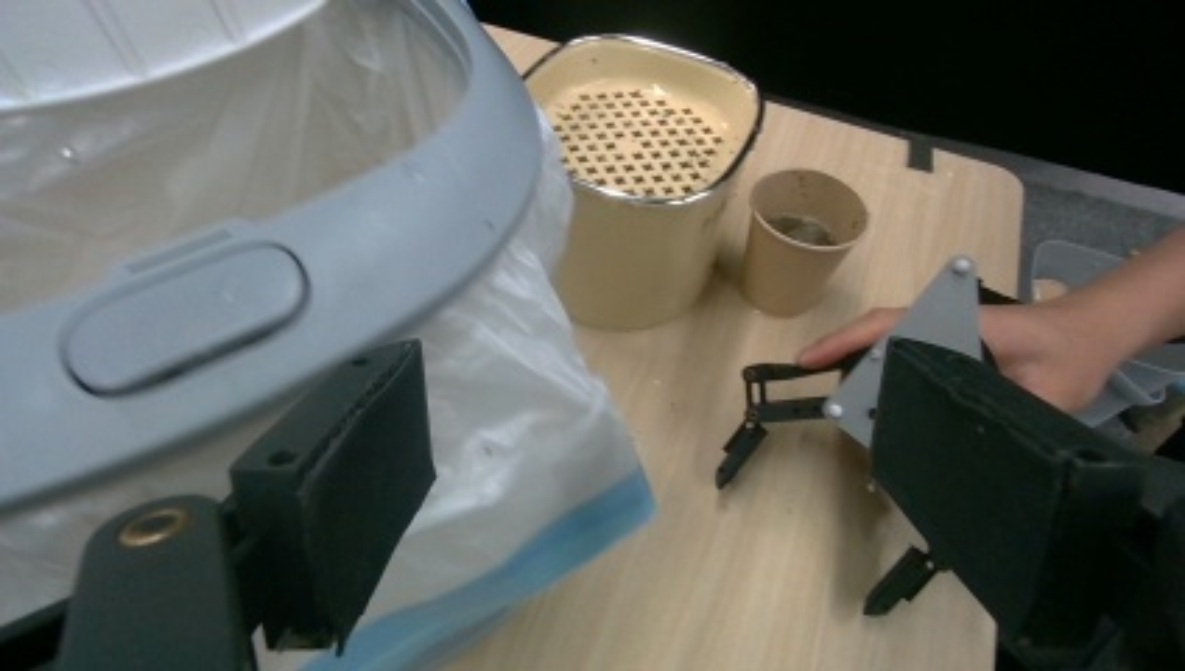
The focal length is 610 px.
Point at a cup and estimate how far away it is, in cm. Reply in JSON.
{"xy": [809, 219], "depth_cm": 41.6}
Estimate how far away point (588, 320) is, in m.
0.410
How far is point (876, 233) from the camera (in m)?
0.474
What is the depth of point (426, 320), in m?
0.123
